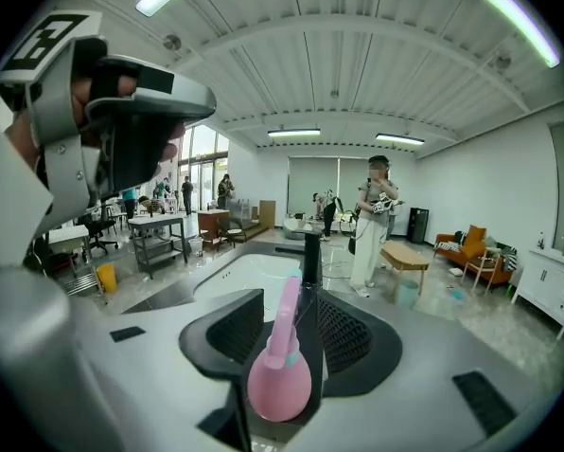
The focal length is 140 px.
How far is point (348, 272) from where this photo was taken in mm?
2287

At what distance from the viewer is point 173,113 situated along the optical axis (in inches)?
3.25

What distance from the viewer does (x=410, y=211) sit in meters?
3.774

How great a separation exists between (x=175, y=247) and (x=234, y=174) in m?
3.608

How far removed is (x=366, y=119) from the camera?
87.96 inches

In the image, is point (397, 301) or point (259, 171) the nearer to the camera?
point (397, 301)

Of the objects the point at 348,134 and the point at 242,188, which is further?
the point at 242,188

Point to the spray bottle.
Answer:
[279,386]

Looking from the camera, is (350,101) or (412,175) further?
(412,175)

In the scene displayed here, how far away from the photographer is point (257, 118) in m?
2.661

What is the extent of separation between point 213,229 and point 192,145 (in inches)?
185.82

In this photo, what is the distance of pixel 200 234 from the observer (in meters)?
2.770

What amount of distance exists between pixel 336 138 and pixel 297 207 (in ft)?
8.550

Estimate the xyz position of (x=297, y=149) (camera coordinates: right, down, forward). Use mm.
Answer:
(514, -2586, 4438)

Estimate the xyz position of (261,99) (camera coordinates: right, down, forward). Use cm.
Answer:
(-40.1, -235.6, 211.6)

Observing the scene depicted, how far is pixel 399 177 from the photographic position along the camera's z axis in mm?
3740

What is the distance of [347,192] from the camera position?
449.1cm

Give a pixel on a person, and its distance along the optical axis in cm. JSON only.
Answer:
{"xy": [373, 221], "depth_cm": 150.4}

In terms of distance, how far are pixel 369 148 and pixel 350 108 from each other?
7.463 ft
